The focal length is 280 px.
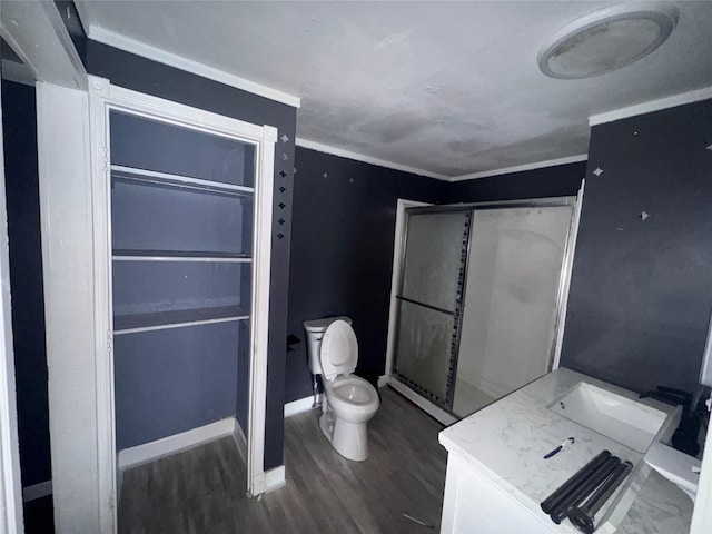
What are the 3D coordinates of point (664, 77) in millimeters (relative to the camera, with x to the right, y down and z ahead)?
(1295, -795, 1174)

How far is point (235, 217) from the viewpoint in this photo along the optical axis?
1978 mm

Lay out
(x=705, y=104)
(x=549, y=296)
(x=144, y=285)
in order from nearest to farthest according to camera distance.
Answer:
(x=705, y=104), (x=144, y=285), (x=549, y=296)

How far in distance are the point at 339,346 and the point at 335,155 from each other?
5.49 ft

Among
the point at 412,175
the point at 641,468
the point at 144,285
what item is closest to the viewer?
the point at 641,468

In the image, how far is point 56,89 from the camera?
1052 millimetres

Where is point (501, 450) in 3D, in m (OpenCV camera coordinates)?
(0.50, 0.63, 0.97)

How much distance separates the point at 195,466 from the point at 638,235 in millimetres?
2986

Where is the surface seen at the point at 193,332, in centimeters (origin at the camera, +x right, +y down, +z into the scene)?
(-115, 46, 197)

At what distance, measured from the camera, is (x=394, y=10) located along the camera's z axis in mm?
903

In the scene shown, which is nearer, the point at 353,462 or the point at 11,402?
the point at 11,402

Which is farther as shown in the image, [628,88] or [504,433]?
[628,88]

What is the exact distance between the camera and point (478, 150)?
222cm

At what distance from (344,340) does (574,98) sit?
2.15m

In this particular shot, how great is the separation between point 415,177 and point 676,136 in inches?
76.3

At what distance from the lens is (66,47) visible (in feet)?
2.82

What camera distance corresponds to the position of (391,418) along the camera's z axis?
2537mm

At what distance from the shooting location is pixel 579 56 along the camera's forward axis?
1046 mm

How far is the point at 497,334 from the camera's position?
283 centimetres

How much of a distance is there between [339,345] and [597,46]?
2.25 meters

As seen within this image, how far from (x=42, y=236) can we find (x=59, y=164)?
0.94 feet

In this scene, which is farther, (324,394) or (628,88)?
(324,394)

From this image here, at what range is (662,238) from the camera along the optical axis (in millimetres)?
1348
